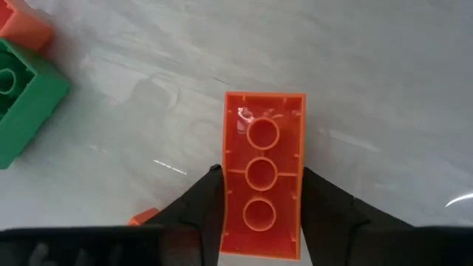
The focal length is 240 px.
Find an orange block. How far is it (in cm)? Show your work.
Pixel: (264, 115)
Opposite edges: (224, 173), (301, 177)
Span in pixels = sqrt((301 - 224)^2 + (177 - 173)^2) = 77 px
Actual span: about 3.0 cm
Distance = focal length * actual span / span in pixels = 240 * 3.0 / 77 = 9.4 cm
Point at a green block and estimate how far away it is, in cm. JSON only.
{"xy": [35, 87], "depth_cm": 11.6}
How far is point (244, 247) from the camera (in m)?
0.09
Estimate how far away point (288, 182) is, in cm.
9.1
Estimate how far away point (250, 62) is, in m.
0.12
